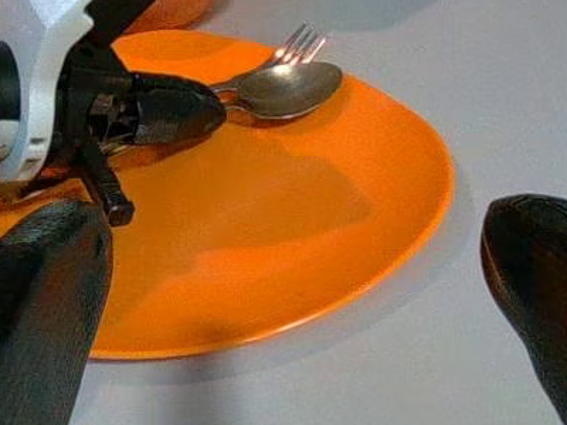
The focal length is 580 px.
Query: Can you tell how far the point at (444,393) is from the camera?
Result: 19.6cm
Query: Compute the depth of the point at (291,186) in camera coordinates.
Result: 26.7cm
Query: Which object, the point at (29,291) or the point at (40,135), has more distance to the camera?
Result: The point at (40,135)
